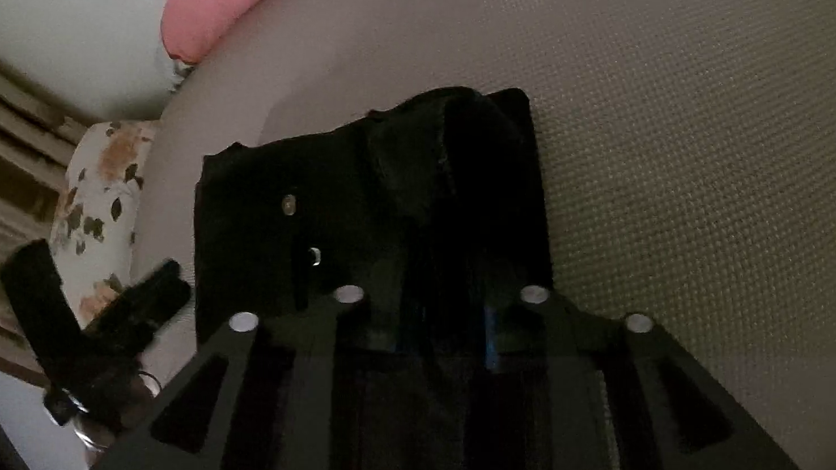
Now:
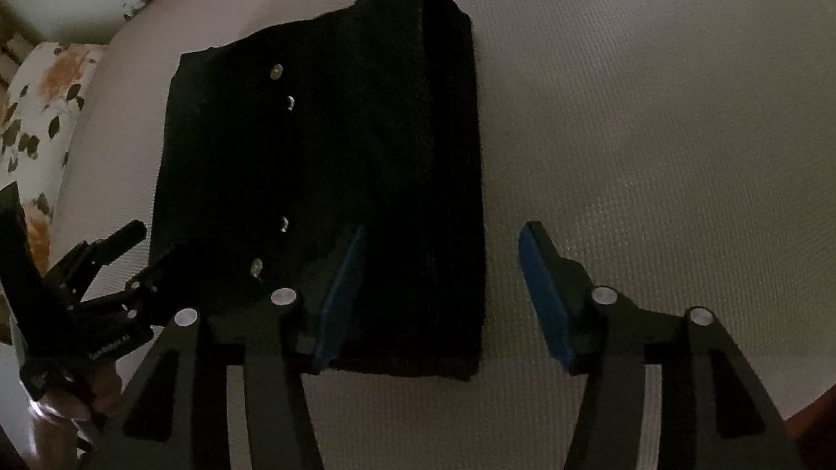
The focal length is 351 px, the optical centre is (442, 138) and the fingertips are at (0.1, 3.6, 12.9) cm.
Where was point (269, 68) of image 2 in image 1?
[281, 199]
